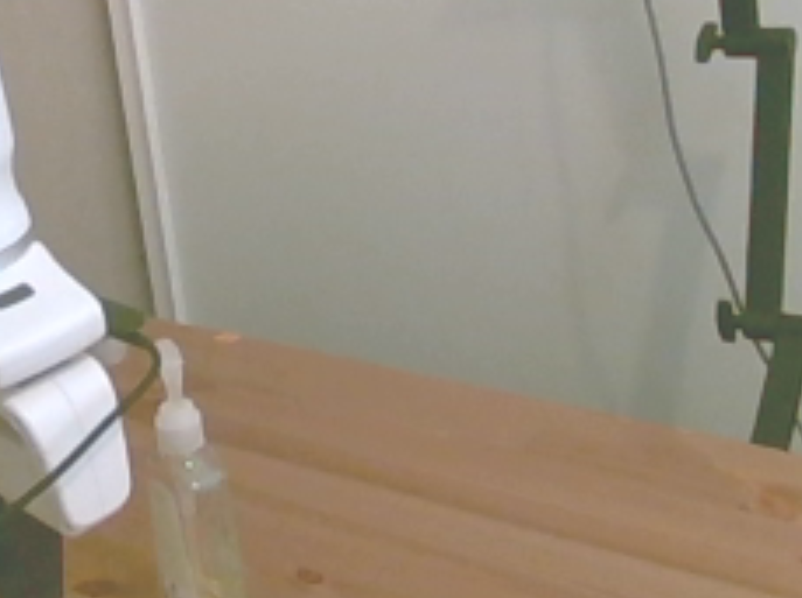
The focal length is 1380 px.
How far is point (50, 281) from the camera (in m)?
0.650
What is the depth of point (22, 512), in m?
0.681
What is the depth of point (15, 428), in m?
0.645
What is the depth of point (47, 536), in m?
0.697
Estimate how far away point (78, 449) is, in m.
0.622
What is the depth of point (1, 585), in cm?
75.0
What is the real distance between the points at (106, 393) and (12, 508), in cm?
10.2
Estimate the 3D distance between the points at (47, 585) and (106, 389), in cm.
14.1
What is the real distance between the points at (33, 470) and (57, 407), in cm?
4.2
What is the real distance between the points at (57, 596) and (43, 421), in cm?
15.2
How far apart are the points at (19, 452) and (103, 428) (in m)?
0.045
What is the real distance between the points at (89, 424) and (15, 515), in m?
0.096
